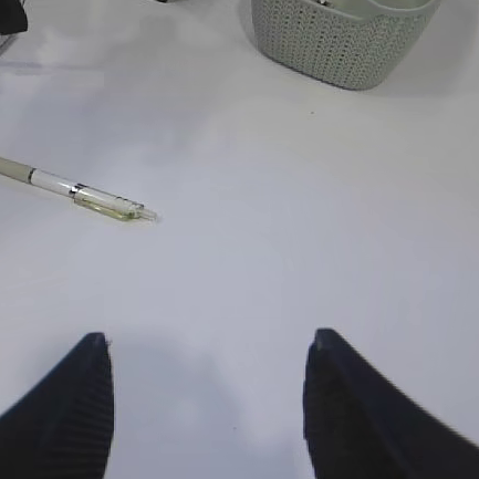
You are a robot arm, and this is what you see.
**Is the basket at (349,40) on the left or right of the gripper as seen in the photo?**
Pretty sure it's right.

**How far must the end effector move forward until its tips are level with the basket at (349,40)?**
That'd be 35.2cm.

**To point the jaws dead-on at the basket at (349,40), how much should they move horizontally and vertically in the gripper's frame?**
Move 11.9cm to the right and 3.3cm up.

